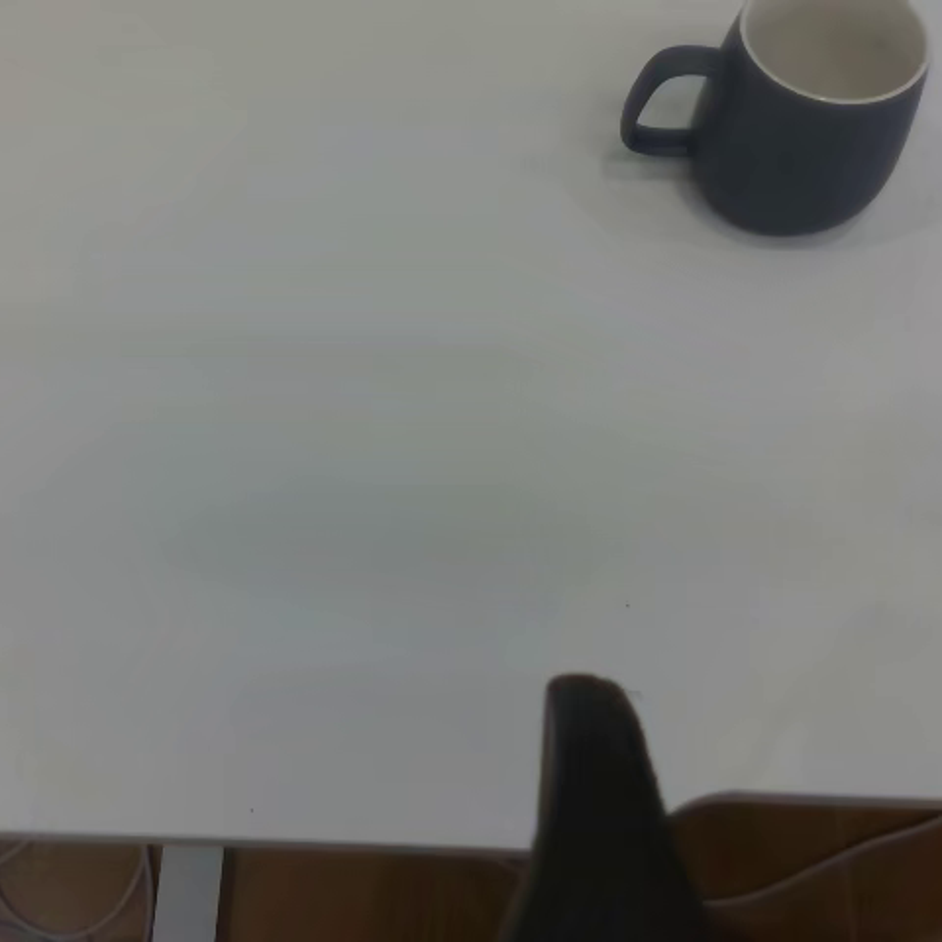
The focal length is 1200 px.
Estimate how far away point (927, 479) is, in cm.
51.7
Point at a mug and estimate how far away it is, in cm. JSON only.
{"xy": [793, 142], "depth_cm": 51.7}
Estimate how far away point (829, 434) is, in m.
0.527
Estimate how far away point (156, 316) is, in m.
0.554
